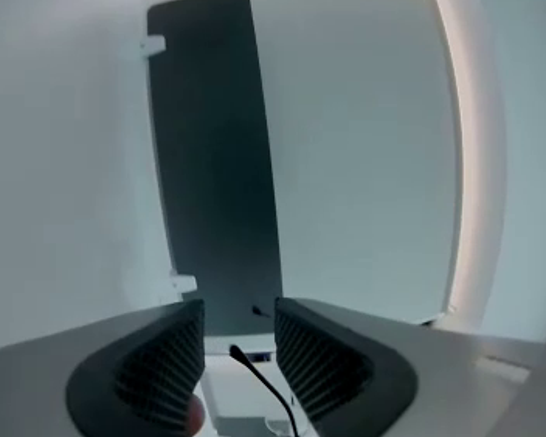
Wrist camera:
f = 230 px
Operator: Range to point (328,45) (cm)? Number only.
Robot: 55.1
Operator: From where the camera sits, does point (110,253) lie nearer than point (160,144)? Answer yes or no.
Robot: Yes
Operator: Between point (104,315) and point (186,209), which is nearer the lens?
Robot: point (104,315)
